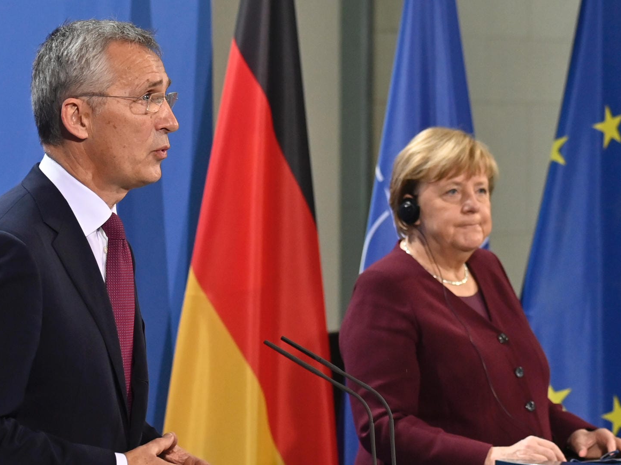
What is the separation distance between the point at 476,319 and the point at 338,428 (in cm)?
151

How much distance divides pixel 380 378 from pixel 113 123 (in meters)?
1.30

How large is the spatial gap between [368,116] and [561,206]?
1321mm

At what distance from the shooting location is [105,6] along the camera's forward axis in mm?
4560

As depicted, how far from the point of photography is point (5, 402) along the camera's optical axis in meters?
2.54

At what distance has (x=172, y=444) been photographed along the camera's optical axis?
9.91 ft

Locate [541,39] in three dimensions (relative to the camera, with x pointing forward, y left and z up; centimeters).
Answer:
(805, -103, 86)

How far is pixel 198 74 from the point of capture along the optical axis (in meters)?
5.00

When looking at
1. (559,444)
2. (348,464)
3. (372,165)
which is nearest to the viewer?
(559,444)

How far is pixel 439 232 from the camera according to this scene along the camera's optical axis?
4492 millimetres

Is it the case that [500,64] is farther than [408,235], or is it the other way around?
[500,64]

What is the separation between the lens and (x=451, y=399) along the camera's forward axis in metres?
4.18

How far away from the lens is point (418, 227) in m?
4.59

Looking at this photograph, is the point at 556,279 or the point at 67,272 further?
the point at 556,279

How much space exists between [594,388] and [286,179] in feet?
5.03

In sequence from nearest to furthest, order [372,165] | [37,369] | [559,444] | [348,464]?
[37,369] → [559,444] → [348,464] → [372,165]

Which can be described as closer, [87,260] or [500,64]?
[87,260]

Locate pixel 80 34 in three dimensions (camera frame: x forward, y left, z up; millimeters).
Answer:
(3012, 386, 333)

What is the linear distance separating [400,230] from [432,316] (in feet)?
1.43

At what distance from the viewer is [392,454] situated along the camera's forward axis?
324cm

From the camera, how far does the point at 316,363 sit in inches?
200

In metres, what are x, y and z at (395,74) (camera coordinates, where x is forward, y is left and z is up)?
(5.95, -0.28, 0.52)

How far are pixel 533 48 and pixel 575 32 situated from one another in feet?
5.29
